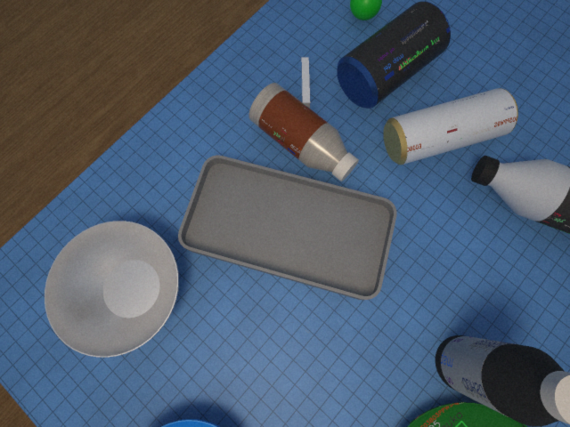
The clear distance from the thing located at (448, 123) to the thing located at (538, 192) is 1.9 centimeters.
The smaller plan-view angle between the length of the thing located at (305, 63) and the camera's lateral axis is 89 deg.
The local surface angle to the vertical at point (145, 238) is 36 deg.
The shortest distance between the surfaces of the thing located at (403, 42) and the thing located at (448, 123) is 2.3 centimeters.
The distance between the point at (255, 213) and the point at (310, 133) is 10.7 centimeters.
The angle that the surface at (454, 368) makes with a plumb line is 0 deg.
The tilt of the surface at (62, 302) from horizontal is 59 deg.
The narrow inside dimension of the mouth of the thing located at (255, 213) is 10.5 centimeters.
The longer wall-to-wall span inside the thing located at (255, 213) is 21.4 centimeters.
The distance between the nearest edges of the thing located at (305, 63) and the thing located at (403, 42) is 3.3 centimeters.
